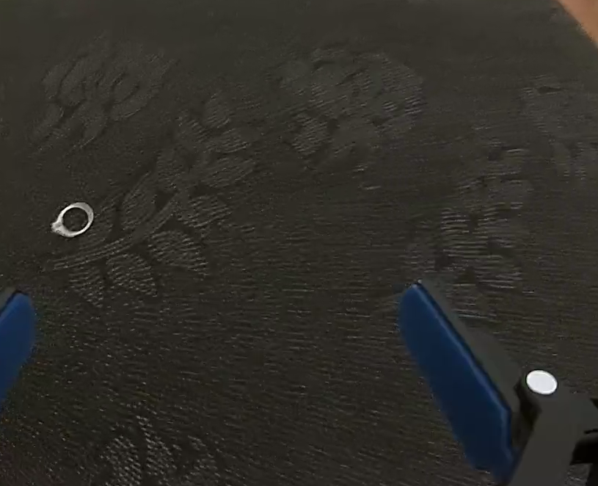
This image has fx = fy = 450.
> What's the range from the camera to pixel [0, 128], in millimeters? Format: JSON
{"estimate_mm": 239}
> From where this photo was taken, how far away is pixel [133, 19], in millimeters? Format: JSON
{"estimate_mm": 290}
> Pixel [469, 133] is it farther from camera than pixel [351, 413]? Format: JSON
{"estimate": true}
> So how far away from us is pixel [152, 139] in this picture, in millimeters? Format: JSON
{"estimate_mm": 242}
> Estimate the distance that separates pixel [133, 19] and pixel [469, 133]. Give it in millimeters. Format: JSON
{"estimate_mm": 251}
> For this image, determine the depth of pixel [274, 320]. Give it in millimeters. Format: JSON
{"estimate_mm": 203}
